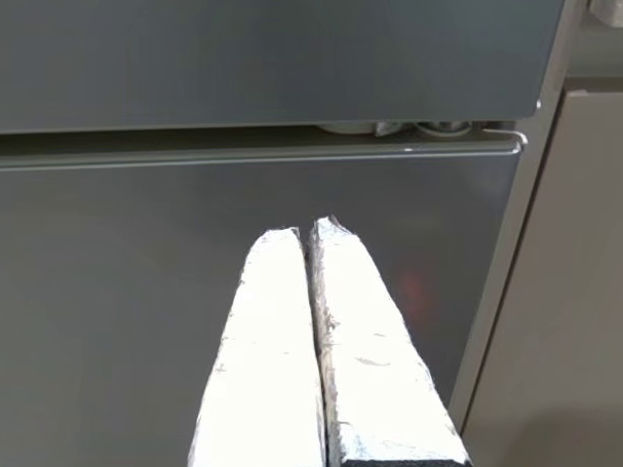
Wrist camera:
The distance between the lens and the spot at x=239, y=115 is 24.5 cm.
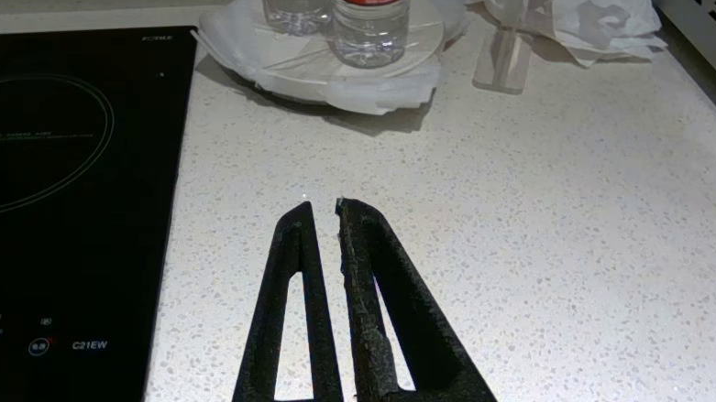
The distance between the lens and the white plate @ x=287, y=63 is 52.3 cm.
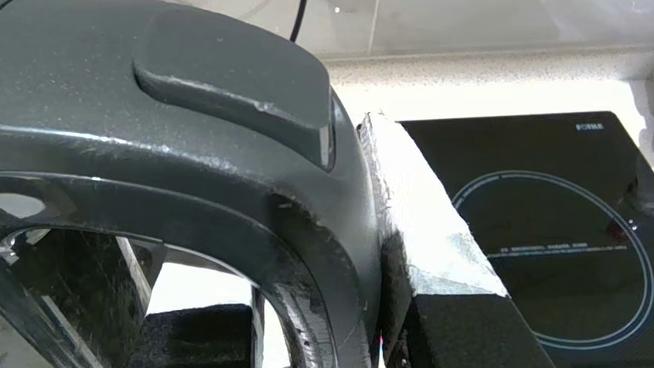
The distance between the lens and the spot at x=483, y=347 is 7.6 cm.
